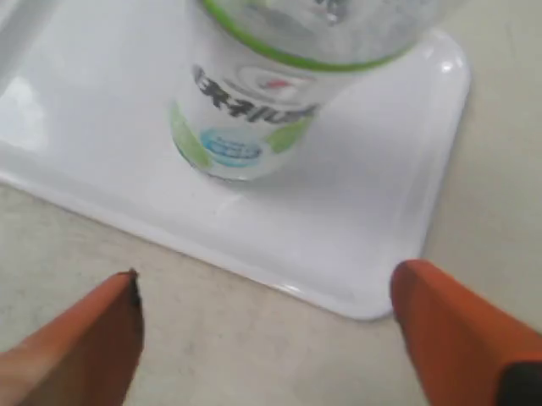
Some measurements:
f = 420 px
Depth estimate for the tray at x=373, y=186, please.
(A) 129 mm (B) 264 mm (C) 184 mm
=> B
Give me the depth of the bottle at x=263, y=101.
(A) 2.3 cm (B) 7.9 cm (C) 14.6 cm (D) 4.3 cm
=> C
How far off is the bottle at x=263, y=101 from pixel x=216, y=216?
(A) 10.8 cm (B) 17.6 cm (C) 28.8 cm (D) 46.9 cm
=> A
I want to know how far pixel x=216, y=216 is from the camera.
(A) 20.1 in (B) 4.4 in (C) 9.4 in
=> C
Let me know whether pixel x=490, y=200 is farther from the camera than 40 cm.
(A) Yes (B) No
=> B
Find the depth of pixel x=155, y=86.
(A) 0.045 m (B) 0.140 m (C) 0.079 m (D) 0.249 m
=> D
